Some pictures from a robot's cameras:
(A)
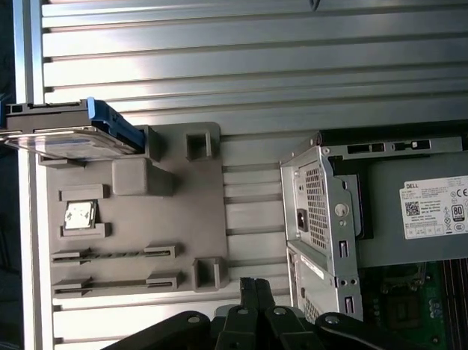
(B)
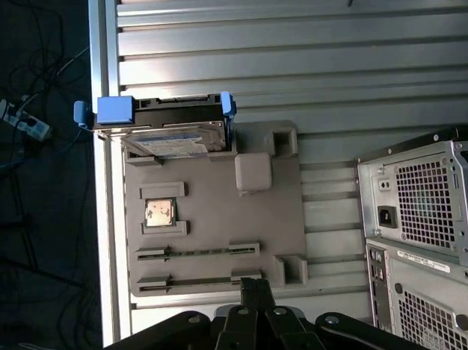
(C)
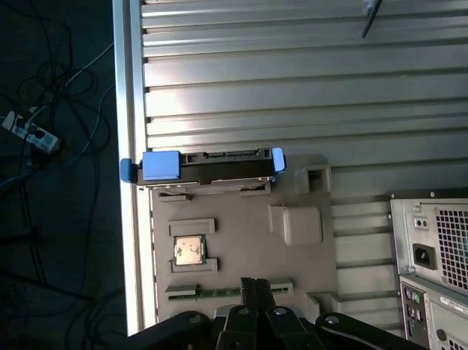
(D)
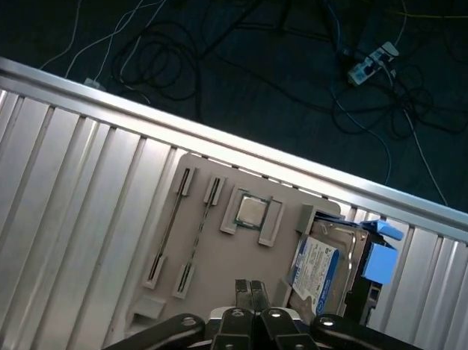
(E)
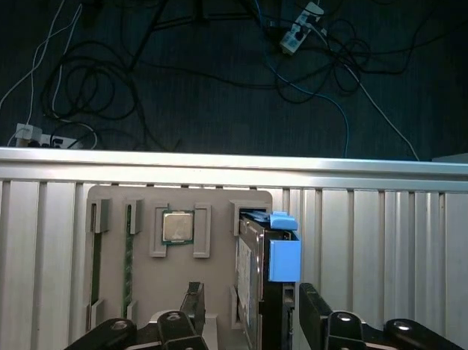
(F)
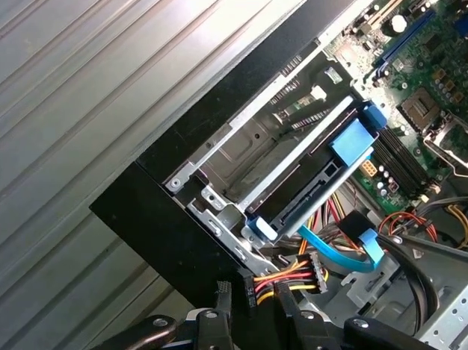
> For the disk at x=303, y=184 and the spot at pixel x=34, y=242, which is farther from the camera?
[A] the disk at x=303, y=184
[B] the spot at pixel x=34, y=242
B
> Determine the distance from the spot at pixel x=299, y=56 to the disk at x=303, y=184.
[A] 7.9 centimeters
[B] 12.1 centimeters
A
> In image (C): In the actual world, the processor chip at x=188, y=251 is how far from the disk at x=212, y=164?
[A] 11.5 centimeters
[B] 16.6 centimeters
B
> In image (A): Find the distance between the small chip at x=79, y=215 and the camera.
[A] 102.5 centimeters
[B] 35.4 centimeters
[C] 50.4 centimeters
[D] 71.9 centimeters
B
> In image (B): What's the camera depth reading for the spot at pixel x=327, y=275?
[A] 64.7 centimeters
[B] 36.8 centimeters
B
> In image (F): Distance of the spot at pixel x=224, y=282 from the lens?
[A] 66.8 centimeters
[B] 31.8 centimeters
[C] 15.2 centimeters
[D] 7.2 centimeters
C
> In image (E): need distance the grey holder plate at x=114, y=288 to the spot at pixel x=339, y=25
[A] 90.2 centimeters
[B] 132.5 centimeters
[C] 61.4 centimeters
B
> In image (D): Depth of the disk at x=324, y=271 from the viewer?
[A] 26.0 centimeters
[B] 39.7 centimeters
A
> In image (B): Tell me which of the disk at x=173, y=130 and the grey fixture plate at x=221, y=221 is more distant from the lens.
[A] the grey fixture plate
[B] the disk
A
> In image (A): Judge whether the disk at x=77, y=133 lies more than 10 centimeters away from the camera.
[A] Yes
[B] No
A
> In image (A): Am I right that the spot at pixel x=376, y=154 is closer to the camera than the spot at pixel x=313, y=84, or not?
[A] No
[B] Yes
B
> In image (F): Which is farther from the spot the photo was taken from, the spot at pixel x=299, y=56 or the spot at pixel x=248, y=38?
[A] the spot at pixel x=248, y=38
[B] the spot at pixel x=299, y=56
A
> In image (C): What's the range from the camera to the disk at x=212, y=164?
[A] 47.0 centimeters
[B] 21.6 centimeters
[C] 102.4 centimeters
B
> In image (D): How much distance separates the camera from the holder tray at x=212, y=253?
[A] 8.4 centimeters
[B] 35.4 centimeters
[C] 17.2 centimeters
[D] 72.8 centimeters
B
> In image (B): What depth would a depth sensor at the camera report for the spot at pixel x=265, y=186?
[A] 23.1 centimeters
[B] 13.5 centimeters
A
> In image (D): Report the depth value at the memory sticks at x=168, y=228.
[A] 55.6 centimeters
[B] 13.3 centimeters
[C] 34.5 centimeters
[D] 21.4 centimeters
C
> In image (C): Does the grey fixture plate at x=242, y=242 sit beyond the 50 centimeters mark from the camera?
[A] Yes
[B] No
B
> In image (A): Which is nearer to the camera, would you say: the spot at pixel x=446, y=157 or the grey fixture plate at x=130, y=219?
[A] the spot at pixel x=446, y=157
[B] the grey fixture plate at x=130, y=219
A
